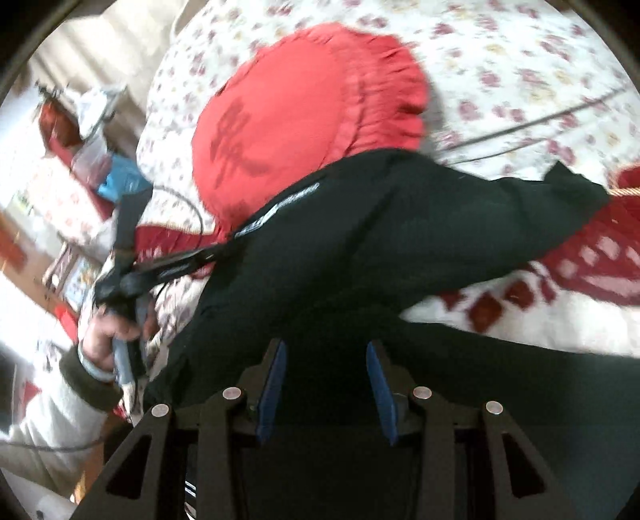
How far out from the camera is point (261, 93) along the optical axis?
236 mm

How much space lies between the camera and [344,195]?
0.726ft

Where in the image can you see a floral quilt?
(520, 72)

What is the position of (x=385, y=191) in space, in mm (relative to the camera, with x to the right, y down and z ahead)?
(57, -83, 205)

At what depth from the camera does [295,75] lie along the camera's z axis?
8.22 inches

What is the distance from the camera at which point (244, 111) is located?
255 millimetres

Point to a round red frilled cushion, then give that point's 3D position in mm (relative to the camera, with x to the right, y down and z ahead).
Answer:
(296, 116), at (-28, -187, 230)

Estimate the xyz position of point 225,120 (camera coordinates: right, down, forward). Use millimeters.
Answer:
(-138, -234, 277)

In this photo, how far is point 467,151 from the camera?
0.24m

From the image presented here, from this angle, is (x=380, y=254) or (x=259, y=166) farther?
(x=259, y=166)

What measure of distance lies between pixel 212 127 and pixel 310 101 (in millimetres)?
179

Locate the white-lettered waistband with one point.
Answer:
[276, 208]

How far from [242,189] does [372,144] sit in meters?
0.18

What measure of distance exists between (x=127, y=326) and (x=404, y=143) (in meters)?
0.36

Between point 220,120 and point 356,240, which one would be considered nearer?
point 356,240

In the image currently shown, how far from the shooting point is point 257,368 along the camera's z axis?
0.09 meters

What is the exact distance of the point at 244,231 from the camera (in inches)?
11.76

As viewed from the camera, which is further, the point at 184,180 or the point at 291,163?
the point at 184,180

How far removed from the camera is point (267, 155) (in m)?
0.26

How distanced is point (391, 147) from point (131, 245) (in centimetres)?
28.8
